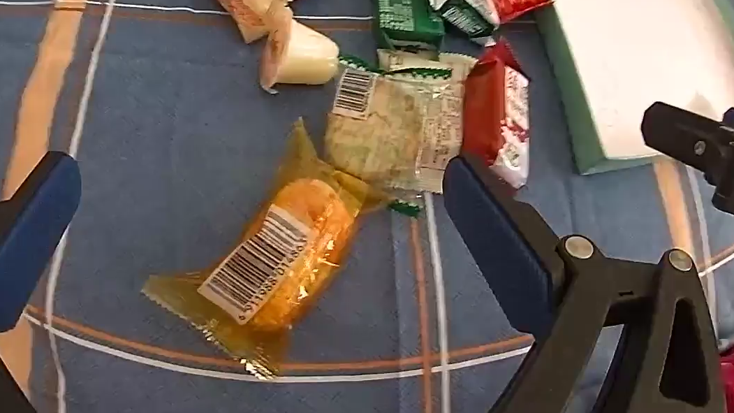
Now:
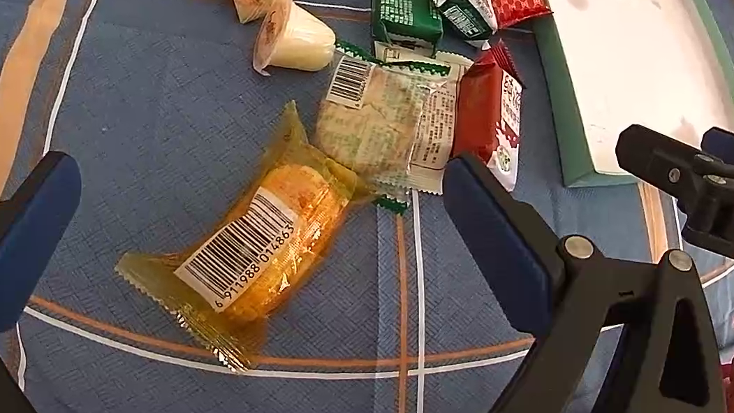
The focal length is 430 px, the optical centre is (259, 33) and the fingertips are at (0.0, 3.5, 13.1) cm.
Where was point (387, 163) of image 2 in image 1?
[396, 169]
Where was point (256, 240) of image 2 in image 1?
[271, 255]
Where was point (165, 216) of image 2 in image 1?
[186, 237]
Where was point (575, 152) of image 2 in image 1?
[586, 140]
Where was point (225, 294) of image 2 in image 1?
[247, 308]
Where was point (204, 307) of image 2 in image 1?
[229, 321]
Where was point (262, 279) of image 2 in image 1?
[281, 291]
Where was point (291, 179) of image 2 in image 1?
[301, 195]
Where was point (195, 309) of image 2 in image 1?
[220, 324]
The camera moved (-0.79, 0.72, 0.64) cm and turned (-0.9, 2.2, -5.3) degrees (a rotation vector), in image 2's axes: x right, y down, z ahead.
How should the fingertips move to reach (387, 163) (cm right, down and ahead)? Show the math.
In image 1: (396, 169)
Lens distortion: small
Without the rotation = (396, 169) rotated by (0.9, -2.2, 5.3) degrees = (365, 171)
Disparity in x = 365 - 387 = -22 px
Pixels from centre = 365 - 259 = 106 px
Depth = (focal length * move right - pixels from centre * move ahead) / disparity = (430 * (-0.79) - 106 * 0.64) / (-22) = (-339.7 - 67.84) / (-22) = -407.54 / (-22) = 18.5 cm
Right of the camera: about 5.9 cm
Down from the camera: about 6.0 cm
Offset = (right, down, depth) - fingertips = (5.9, 6.0, 18.5) - (0.0, 3.5, 13.1) = (5.9, 2.5, 5.4) cm
Between the fingers? no
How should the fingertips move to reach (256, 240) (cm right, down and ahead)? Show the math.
In image 1: (271, 255)
Lens distortion: large, but it mostly cancels out here
Without the rotation = (271, 255) rotated by (0.9, -2.2, 5.3) degrees = (234, 246)
Disparity in x = 234 - 256 = -22 px
Pixels from centre = 234 - 259 = -25 px
Depth = (focal length * move right - pixels from centre * move ahead) / disparity = (430 * (-0.79) - (-25) * 0.64) / (-22) = (-339.7 - (-16)) / (-22) = -323.7 / (-22) = 14.7 cm
Right of the camera: about -0.1 cm
Down from the camera: about 7.7 cm
Offset = (right, down, depth) - fingertips = (-0.1, 7.7, 14.7) - (0.0, 3.5, 13.1) = (-0.1, 4.2, 1.6) cm
Between the fingers? no
